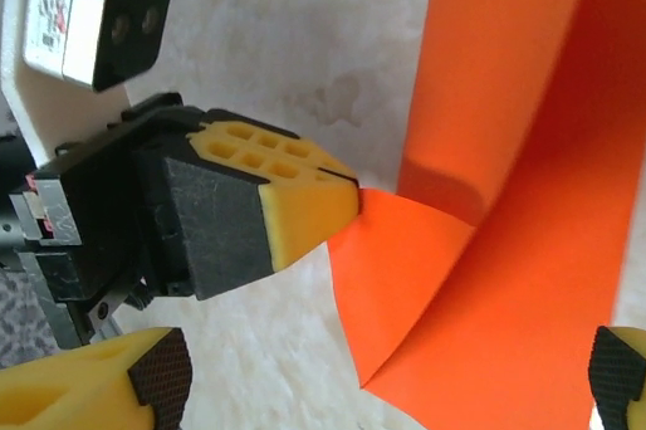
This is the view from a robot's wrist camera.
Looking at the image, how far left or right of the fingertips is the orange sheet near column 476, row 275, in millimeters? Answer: 33 millimeters right, more or less.
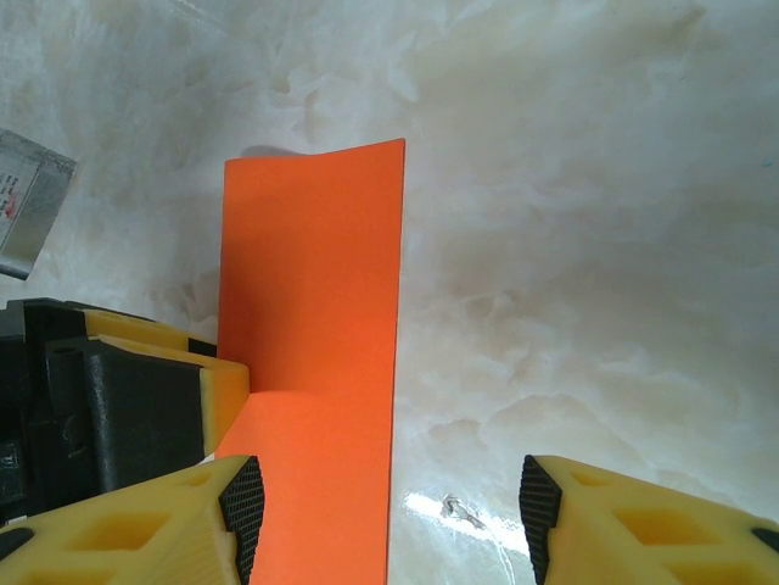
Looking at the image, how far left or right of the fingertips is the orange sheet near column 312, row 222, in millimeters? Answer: 33 millimeters left, more or less.
